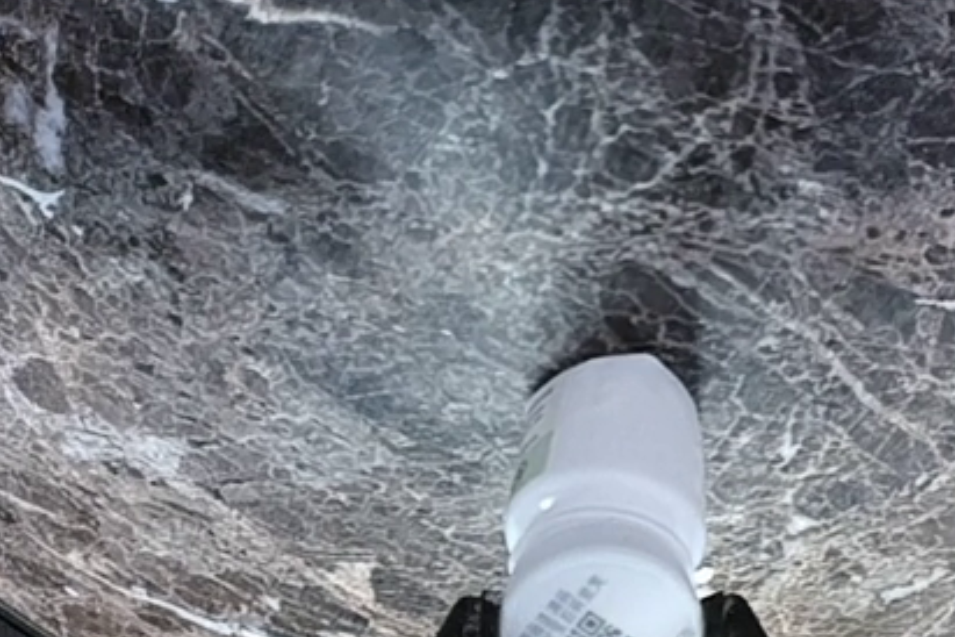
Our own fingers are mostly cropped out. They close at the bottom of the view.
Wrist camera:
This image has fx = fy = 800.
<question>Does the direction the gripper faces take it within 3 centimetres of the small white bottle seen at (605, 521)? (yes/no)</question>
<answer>Yes.</answer>
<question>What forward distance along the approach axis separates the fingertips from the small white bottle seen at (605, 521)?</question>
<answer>I'd say 8 millimetres.</answer>
